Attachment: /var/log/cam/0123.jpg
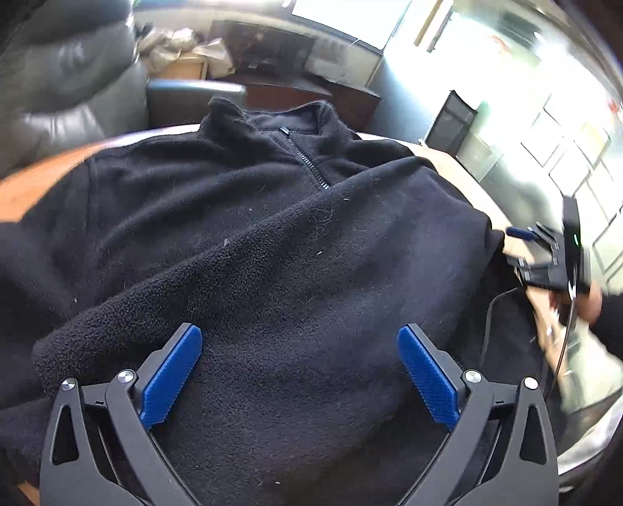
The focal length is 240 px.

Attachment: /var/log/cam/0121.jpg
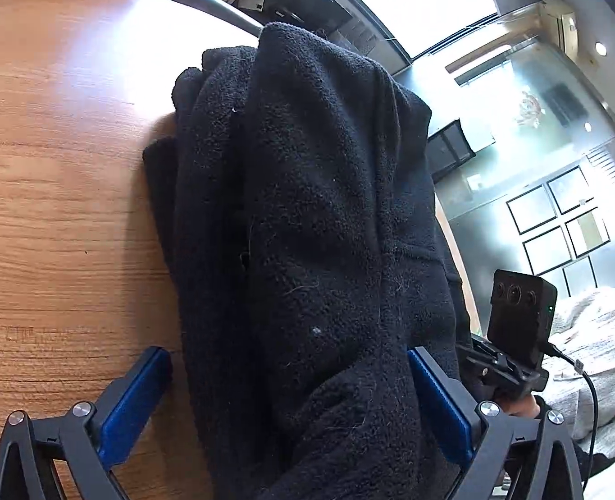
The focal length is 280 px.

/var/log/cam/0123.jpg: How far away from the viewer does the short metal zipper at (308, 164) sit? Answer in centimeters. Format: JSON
{"estimate_cm": 23.1}
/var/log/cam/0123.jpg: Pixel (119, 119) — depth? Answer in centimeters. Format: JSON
{"estimate_cm": 48.5}
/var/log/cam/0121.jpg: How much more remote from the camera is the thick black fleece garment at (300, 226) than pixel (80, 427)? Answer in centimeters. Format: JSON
{"estimate_cm": 4.7}
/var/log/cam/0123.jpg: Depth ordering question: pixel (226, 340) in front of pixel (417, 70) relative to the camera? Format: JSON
{"estimate": true}
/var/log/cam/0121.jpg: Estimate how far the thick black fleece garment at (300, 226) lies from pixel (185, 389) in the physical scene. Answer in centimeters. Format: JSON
{"estimate_cm": 9.0}
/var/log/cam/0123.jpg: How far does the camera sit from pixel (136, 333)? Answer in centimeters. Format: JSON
{"estimate_cm": 9.4}
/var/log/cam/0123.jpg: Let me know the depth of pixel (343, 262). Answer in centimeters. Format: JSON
{"estimate_cm": 16.3}
